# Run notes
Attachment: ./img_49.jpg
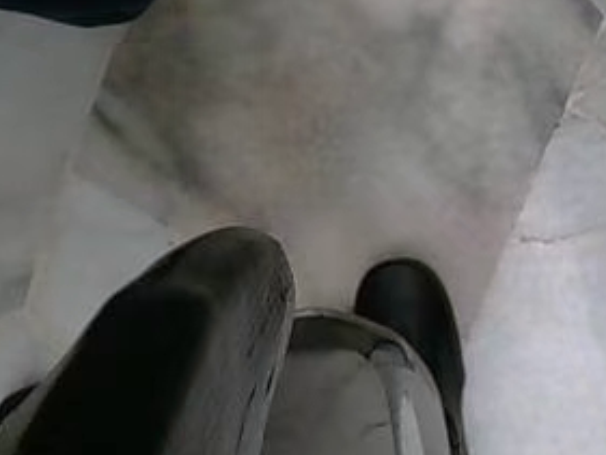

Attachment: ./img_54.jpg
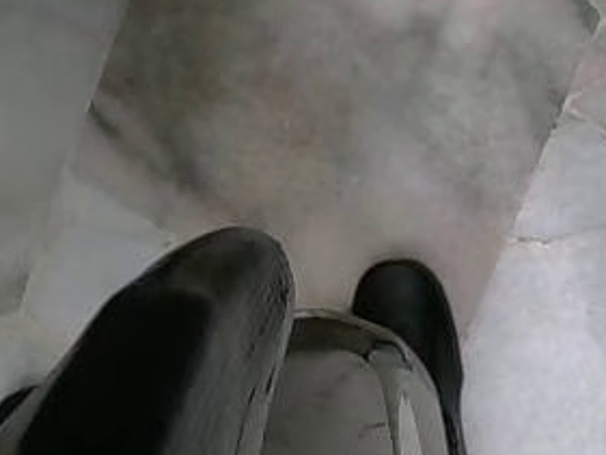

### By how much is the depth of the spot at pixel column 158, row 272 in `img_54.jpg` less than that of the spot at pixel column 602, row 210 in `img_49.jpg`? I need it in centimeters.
50 centimeters

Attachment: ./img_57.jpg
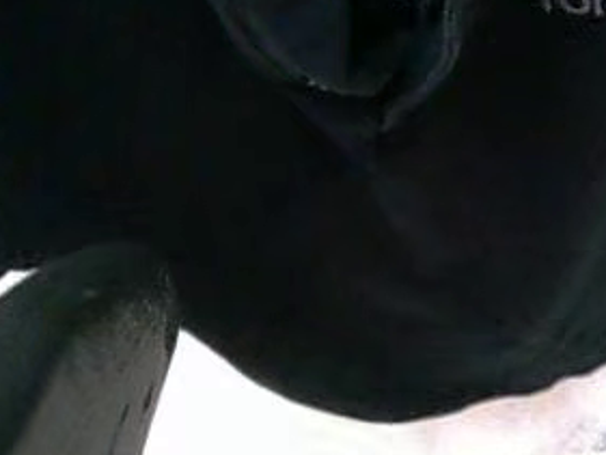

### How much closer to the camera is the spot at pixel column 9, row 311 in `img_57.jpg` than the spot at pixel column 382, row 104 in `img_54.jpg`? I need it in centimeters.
53 centimeters

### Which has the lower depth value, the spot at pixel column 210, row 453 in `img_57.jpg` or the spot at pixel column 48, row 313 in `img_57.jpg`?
the spot at pixel column 48, row 313 in `img_57.jpg`

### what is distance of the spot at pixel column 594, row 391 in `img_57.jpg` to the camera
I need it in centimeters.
72 centimeters

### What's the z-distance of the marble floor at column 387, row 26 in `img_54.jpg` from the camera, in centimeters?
60 centimeters

